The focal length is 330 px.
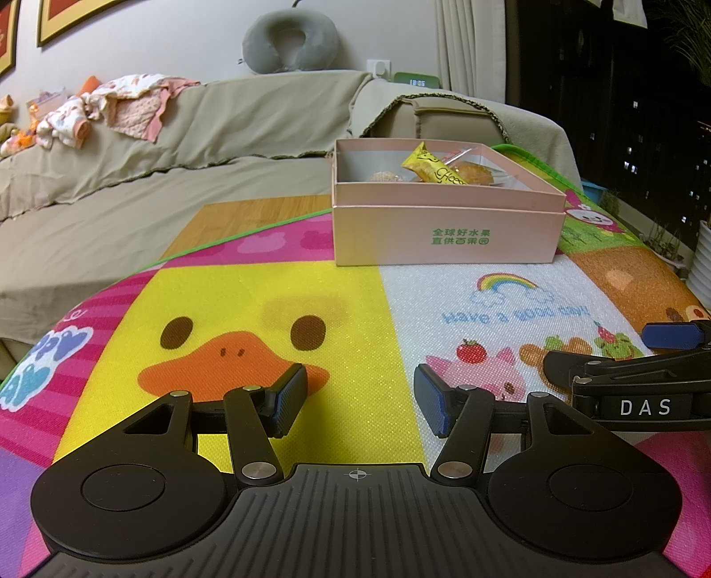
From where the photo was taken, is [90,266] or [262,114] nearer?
[90,266]

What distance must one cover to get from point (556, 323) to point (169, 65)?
4.710 feet

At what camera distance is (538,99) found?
83.8 centimetres

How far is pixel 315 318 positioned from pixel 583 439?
0.17 meters

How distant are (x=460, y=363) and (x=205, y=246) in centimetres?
24.7

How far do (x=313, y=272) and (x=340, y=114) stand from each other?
0.73 metres

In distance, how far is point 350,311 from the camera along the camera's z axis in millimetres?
210

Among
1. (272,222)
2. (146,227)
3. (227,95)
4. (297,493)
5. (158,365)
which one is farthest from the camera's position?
(227,95)

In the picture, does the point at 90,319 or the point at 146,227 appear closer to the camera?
the point at 90,319

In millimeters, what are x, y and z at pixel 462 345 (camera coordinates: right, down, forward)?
(61, 27, 186)

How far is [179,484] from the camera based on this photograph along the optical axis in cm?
5.2

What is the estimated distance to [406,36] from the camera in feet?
3.25

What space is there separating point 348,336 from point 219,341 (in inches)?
3.12

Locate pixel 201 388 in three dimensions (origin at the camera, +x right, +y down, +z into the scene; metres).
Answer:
(-0.085, 0.049, 0.160)

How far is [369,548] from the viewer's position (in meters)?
0.04

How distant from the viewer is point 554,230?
23.7 centimetres

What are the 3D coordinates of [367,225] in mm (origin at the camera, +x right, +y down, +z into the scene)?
(7, -52, 230)

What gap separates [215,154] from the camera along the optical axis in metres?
0.75

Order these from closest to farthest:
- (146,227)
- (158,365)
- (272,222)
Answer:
(158,365) → (272,222) → (146,227)

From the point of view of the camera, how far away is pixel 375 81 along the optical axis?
28.39 inches

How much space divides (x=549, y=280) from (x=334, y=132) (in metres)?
0.76

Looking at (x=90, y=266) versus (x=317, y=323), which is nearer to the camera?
(x=317, y=323)

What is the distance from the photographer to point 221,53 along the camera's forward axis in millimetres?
910
